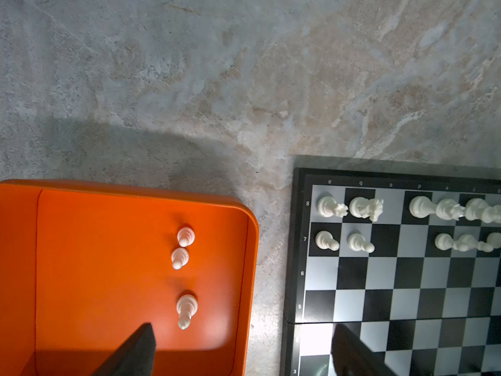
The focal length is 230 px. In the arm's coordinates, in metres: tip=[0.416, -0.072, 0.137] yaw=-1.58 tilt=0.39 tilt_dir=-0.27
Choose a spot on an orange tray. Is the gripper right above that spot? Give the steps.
Orange tray: at (3, 276)
Spot straight below the gripper: (226, 249)
Offset right in the picture ≈ -0.165 m
Offset up in the picture ≈ -0.004 m
Picture right, in the arm's axes = (cos(yaw), sin(yaw)) = (cos(-1.58), sin(-1.58)) = (-0.009, -1.000)
Picture up, in the arm's axes = (-sin(yaw), cos(yaw)) = (1.000, -0.009)
Move = offset right × picture right + offset up × picture up = -0.165 × (-0.009, -1.000) + (-0.004) × (1.000, -0.009) = (-0.003, 0.165) m
Goal = tip + move = (0.416, -0.072) + (-0.003, 0.165) = (0.413, 0.093) m
Distance to move = √((-0.003)² + 0.165²) = 0.165 m
Lined up (within 0.02 m)? 0.165 ≥ 0.02, so no
